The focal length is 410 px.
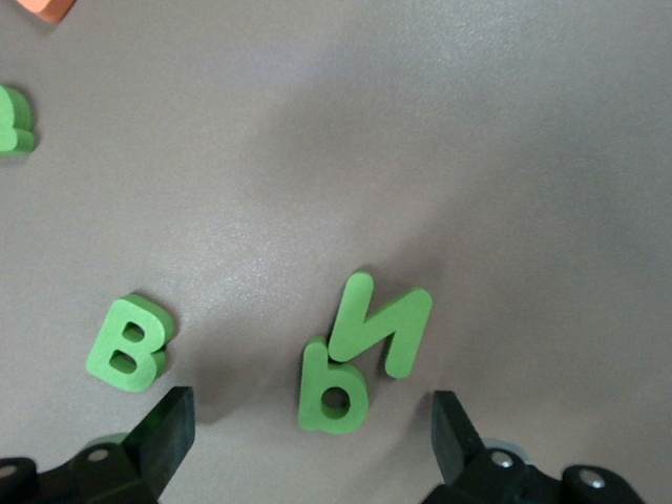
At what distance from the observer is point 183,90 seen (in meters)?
0.140

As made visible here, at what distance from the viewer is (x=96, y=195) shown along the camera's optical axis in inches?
5.71

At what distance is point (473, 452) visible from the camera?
11.3 cm

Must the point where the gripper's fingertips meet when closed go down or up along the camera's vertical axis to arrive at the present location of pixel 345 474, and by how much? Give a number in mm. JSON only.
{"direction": "down", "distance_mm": 20}

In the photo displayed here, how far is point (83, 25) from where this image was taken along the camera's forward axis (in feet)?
0.455

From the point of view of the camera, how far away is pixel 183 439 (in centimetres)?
14.2

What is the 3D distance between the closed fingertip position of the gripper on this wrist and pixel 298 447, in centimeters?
1.6

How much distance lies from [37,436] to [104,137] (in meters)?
0.118

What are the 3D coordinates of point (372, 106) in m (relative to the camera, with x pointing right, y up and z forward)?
(0.011, 0.051, 0.138)

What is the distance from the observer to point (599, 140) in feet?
0.449

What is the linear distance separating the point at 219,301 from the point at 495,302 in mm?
99

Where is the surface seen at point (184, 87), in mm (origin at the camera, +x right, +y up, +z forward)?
(-54, 58, 140)

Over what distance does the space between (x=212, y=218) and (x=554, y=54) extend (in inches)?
5.09

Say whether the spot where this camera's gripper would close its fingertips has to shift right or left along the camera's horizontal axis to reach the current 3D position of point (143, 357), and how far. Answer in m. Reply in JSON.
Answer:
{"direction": "left", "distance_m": 0.059}

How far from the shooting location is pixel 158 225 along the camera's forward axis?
14.5 centimetres

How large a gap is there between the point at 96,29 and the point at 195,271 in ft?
0.294

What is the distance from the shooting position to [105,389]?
0.503ft

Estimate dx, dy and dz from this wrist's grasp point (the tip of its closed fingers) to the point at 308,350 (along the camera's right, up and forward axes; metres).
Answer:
(0.000, 0.030, -0.024)

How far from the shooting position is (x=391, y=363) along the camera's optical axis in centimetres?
14.1

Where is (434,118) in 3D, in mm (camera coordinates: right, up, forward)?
(32, 47, 138)

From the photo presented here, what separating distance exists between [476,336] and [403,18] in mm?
112

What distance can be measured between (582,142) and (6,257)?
20.9cm
